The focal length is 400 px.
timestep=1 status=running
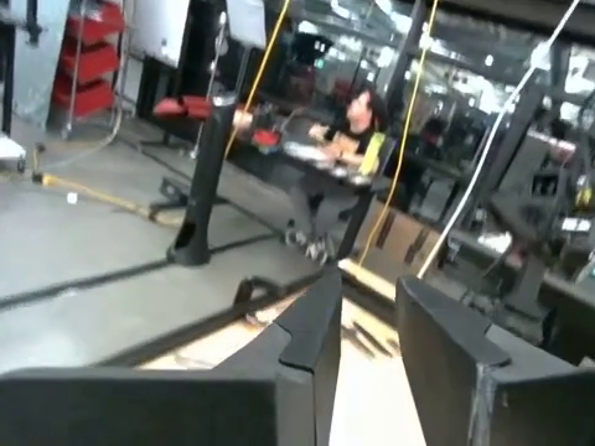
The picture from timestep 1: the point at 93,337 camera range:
1.74 m
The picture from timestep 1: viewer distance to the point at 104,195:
3.09 m
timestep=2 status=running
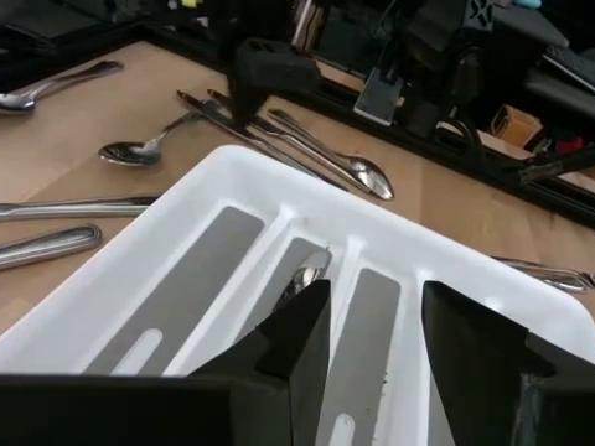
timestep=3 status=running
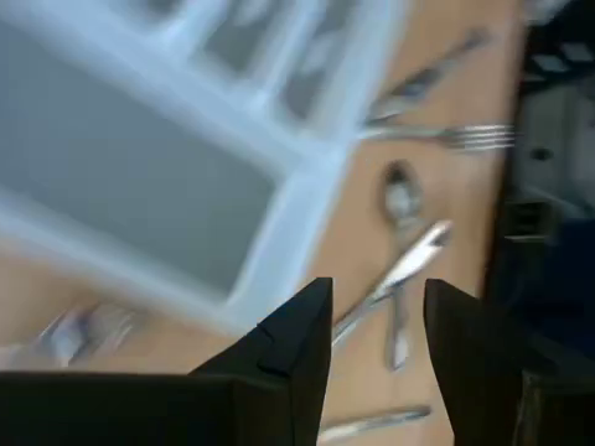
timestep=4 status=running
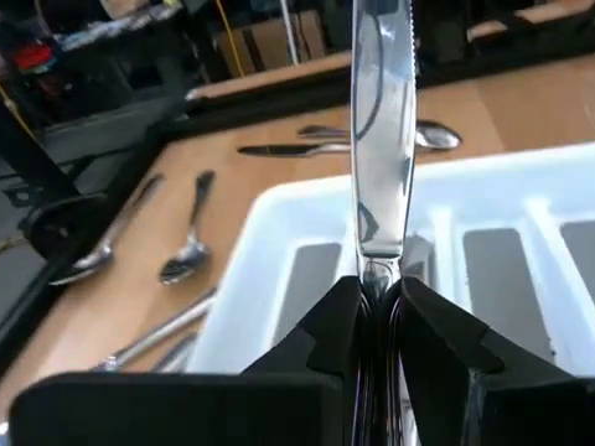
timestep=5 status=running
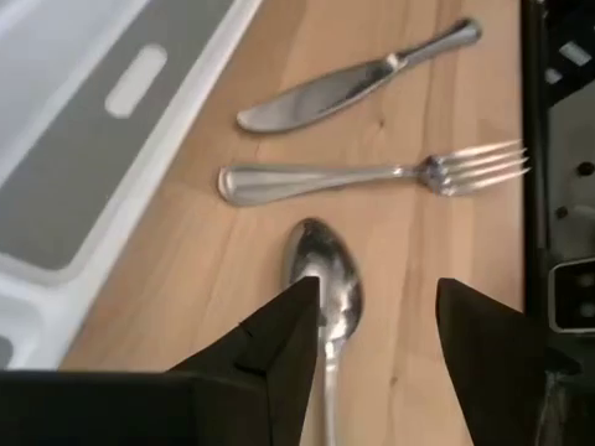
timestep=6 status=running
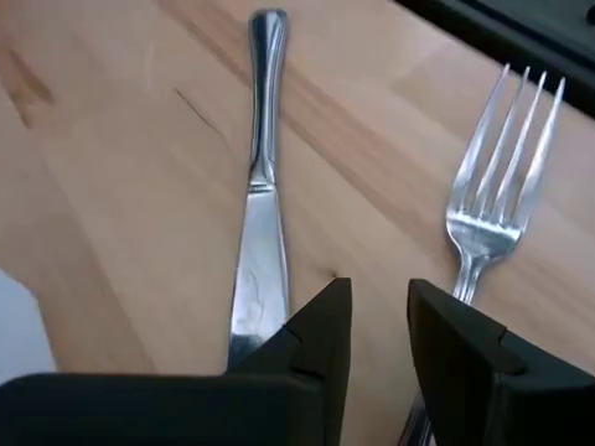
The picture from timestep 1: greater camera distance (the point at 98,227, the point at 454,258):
the point at 98,227
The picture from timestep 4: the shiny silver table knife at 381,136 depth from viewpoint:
0.10 m
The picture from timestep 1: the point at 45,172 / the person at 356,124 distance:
2.37 m
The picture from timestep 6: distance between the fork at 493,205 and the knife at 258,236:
0.09 m
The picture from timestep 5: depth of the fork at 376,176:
0.22 m
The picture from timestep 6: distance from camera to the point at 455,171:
0.15 m
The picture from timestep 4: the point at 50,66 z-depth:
2.00 m
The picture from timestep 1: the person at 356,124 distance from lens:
2.99 m
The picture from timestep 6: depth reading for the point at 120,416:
0.04 m
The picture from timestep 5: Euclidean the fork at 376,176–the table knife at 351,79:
0.06 m
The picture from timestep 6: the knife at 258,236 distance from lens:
0.15 m
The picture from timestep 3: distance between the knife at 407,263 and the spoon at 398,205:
0.05 m
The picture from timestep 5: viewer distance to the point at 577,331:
0.21 m
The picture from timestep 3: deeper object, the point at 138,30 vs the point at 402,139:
the point at 402,139
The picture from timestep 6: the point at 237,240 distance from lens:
0.15 m
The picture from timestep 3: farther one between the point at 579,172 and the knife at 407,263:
the point at 579,172
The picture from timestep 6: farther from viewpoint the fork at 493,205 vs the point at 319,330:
the fork at 493,205
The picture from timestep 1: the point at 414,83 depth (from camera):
3.39 m
